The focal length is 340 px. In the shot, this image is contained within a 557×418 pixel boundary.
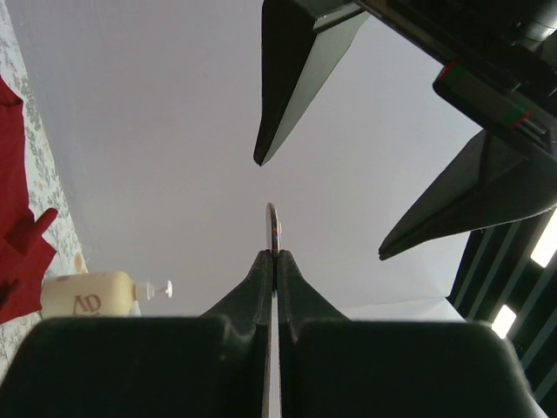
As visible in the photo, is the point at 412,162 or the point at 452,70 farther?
the point at 412,162

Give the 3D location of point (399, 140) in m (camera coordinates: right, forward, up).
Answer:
(0.264, 0.748, 0.158)

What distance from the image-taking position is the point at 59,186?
613 millimetres

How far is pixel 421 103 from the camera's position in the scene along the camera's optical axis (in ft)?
2.330

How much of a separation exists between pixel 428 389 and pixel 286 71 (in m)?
0.133

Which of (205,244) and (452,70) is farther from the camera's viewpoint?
(205,244)

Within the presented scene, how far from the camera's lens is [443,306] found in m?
1.028

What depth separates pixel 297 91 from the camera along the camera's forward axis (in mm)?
150

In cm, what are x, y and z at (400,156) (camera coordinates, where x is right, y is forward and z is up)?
(27.5, 76.9, 12.7)

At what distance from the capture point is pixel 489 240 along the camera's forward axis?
9.503ft

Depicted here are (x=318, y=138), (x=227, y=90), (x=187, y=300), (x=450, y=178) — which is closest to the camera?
(x=450, y=178)

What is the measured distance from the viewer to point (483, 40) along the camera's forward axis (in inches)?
4.21

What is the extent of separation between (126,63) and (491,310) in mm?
3346

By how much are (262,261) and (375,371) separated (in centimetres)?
9.5

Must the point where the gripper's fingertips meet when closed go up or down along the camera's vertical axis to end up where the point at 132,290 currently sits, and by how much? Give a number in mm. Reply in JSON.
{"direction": "down", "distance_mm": 108}

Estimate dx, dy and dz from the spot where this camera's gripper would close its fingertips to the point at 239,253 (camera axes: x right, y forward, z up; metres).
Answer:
(-0.093, 0.682, -0.080)

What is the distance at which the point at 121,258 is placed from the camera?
0.763 metres

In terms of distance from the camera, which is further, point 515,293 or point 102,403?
point 515,293

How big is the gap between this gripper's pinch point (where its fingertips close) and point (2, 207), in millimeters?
441

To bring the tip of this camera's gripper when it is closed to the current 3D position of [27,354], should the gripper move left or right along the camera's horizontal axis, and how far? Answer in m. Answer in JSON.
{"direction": "left", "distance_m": 0.022}

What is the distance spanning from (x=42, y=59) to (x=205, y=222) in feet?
1.344

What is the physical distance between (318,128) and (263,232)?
0.904 feet

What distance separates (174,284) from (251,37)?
0.577 meters

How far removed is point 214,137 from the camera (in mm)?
671

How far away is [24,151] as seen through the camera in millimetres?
484

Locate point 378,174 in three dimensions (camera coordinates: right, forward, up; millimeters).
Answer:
(228, 784, 88)

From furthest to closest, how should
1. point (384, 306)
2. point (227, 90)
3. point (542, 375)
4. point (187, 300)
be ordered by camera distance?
point (542, 375) → point (384, 306) → point (187, 300) → point (227, 90)
